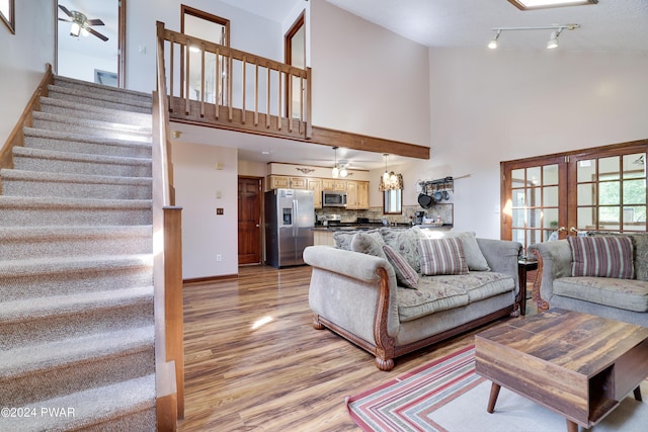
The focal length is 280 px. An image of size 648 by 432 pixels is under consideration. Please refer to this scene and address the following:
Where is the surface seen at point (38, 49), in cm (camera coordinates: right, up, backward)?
(-277, 162, -271)

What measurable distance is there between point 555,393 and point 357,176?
6.36 meters

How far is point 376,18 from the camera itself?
479 centimetres

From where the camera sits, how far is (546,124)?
414 centimetres

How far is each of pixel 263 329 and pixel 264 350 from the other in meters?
0.43

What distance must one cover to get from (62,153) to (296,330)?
8.06ft

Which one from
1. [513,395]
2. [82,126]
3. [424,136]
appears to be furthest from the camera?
[424,136]

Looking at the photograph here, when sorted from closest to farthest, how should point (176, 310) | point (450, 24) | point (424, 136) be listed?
1. point (176, 310)
2. point (450, 24)
3. point (424, 136)

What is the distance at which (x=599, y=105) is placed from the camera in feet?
11.9

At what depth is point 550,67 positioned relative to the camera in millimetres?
4047

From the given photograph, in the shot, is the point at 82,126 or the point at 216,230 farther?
the point at 216,230

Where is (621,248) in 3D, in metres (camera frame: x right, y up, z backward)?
(2.89, -0.32, -2.71)

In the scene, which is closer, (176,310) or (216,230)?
(176,310)

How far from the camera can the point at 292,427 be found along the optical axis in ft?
4.76

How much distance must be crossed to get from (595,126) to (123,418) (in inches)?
214

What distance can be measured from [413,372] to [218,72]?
3.89 meters

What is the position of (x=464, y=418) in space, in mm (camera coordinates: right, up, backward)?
(750, -1083, -1492)

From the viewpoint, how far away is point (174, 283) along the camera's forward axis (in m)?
1.36

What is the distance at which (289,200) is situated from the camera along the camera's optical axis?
237 inches

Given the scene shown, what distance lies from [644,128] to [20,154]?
20.4ft

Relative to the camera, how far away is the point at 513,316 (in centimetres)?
293

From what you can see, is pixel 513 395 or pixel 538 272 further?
pixel 538 272

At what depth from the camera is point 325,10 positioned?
4.46 meters
